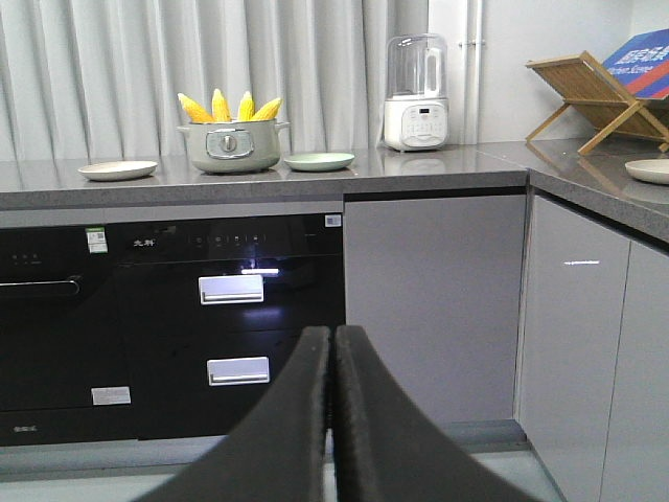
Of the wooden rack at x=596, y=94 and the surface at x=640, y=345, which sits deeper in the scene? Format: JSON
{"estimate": "wooden rack at x=596, y=94"}
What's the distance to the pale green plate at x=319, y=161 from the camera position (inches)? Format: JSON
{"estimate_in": 53.7}
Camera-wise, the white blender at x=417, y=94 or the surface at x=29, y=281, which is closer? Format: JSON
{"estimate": "surface at x=29, y=281"}
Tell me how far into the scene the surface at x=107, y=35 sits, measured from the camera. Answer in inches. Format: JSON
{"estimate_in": 70.0}
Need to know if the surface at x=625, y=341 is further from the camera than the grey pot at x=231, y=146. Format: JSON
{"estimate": false}
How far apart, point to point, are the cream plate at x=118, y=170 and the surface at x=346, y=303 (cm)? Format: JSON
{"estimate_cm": 68.1}
